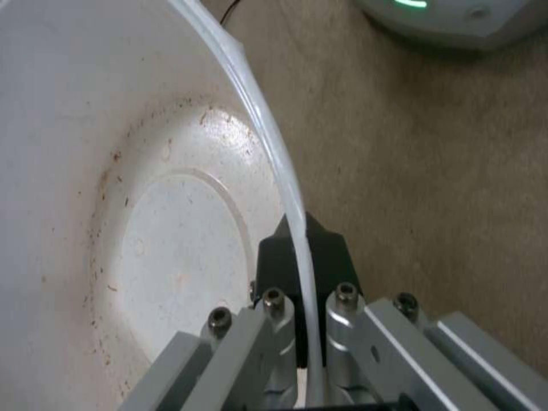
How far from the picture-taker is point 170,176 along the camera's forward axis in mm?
200

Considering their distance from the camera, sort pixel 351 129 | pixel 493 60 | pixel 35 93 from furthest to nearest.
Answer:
pixel 351 129 → pixel 493 60 → pixel 35 93

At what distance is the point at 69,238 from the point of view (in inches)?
8.01

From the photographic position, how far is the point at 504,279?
577 millimetres

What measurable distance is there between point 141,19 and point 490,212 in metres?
0.689

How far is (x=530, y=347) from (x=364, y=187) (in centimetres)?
41.1

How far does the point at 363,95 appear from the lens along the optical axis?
0.731 meters

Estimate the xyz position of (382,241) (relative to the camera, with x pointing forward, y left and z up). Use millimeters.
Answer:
(713, -276, -61)

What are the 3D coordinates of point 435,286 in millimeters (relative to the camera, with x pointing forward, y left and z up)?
(653, -379, -136)

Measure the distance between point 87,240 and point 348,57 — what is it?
0.716 m

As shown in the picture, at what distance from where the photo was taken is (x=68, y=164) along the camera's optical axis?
0.636 ft

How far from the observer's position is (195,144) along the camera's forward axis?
0.193m

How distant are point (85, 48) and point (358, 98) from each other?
681 millimetres

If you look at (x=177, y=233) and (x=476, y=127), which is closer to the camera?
(x=177, y=233)

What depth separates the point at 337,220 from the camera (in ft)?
2.547

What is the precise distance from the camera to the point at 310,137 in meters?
0.814

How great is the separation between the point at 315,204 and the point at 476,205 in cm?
37.9

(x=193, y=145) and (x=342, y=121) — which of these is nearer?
(x=193, y=145)

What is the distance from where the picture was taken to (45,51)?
0.515ft

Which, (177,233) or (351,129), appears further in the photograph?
(351,129)

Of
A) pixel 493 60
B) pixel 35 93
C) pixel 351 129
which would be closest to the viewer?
pixel 35 93

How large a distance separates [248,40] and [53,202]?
839mm

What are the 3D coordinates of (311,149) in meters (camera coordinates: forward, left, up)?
(0.813, -0.109, 0.130)
